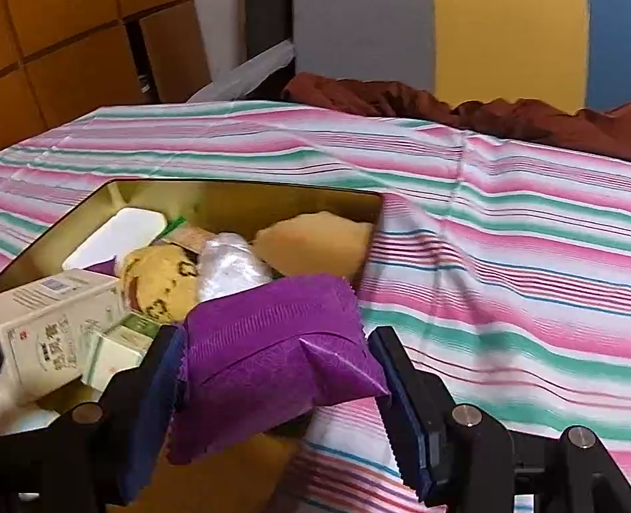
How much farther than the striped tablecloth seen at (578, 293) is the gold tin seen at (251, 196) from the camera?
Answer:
approximately 7.1 cm
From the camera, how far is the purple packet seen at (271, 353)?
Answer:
approximately 9.8 cm
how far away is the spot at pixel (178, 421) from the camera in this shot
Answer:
approximately 9.6 cm
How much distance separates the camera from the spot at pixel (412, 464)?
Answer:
approximately 7.7 cm
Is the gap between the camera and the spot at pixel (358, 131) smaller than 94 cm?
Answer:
yes
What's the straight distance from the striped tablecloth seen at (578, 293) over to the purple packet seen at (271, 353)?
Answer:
approximately 25.3 cm
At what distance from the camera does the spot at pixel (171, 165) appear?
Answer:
approximately 47.2 cm
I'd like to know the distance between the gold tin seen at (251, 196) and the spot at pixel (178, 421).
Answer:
approximately 24.5 cm
